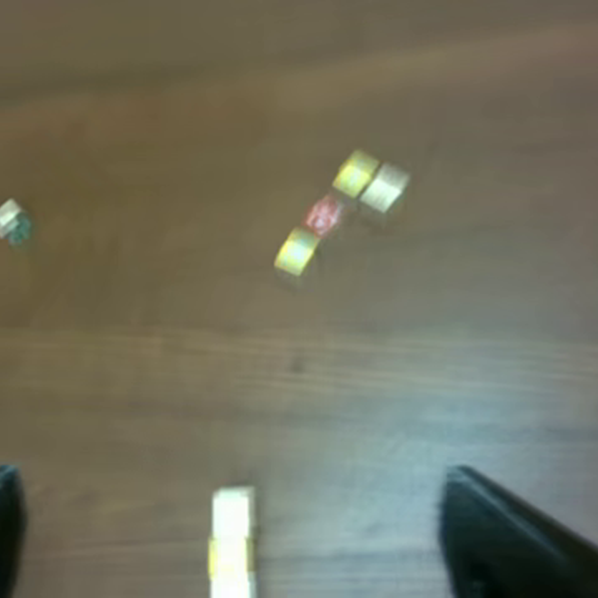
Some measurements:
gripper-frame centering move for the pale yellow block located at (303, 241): 2.6 inches to the right, 3.8 inches down
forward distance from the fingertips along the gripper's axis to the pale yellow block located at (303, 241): 16.6 inches
